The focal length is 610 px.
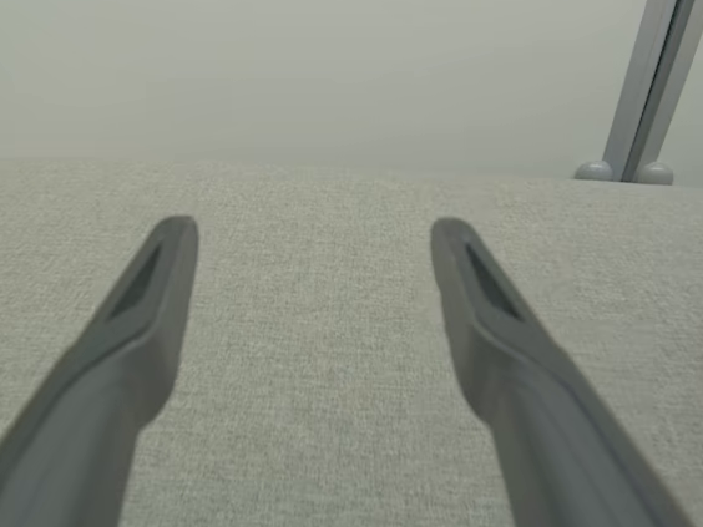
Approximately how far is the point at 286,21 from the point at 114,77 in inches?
8.65

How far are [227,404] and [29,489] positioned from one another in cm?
19.0

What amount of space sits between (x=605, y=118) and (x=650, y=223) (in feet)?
1.17

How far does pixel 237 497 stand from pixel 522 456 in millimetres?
165

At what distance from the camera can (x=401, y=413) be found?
246 mm

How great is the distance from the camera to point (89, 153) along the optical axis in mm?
750

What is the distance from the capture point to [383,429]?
0.24 metres

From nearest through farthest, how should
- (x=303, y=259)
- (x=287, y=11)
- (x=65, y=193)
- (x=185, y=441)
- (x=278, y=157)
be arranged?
1. (x=185, y=441)
2. (x=303, y=259)
3. (x=65, y=193)
4. (x=287, y=11)
5. (x=278, y=157)

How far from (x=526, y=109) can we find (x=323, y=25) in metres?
0.25

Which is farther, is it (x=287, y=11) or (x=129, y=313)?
(x=287, y=11)

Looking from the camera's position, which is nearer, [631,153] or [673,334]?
[673,334]

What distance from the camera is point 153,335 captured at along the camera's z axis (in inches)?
3.21

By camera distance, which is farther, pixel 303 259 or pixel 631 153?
pixel 631 153

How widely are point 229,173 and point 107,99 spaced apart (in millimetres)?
387

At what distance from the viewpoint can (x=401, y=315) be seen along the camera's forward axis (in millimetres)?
290

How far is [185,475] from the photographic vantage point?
22.4 centimetres

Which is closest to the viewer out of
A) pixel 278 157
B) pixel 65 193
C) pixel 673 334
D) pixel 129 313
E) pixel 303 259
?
pixel 129 313

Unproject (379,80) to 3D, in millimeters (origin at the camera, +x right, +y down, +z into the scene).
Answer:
(33, -206, 671)

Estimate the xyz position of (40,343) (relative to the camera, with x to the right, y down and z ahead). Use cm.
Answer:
(-13.8, 3.5, 27.3)

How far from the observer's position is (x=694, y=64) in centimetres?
64.2

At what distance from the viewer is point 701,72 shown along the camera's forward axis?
64.9cm

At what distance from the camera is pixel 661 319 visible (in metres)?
0.29

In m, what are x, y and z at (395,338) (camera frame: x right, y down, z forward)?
(0.020, 0.033, 0.279)
